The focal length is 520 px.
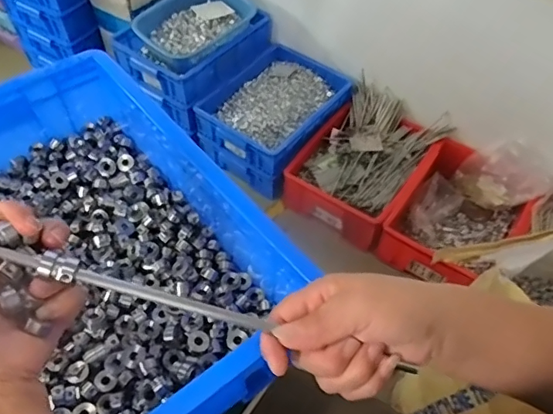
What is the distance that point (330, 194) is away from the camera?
1462 millimetres

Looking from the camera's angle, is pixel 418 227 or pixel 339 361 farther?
pixel 418 227

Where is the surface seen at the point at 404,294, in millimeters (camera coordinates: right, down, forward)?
(87, 60, 352)

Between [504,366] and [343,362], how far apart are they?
124mm

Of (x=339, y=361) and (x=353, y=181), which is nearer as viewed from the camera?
(x=339, y=361)

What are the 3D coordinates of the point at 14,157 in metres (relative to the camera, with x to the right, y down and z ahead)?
(-0.313, -0.059, 0.618)

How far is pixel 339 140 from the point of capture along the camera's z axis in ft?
5.105

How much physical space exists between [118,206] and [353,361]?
1.046 feet

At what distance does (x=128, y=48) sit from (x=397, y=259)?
1009mm

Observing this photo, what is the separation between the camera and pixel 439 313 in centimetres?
35.5

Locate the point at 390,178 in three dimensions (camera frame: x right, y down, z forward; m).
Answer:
(0.319, -0.082, 1.455)

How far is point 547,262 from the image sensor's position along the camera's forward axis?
3.188 feet

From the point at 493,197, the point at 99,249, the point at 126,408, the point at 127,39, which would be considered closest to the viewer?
the point at 126,408

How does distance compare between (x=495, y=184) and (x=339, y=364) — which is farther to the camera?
(x=495, y=184)

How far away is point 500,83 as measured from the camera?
1327 mm

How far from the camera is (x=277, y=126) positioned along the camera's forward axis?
153.1 cm

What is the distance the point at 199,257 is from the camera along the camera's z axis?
52.2 centimetres

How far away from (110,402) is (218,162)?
122.3 cm

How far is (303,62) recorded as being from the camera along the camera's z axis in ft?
5.618

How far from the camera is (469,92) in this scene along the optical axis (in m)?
1.441

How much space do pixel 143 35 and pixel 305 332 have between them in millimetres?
1407

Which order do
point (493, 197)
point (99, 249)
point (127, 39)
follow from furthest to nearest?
point (127, 39) → point (493, 197) → point (99, 249)

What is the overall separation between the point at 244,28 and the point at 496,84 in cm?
82.9
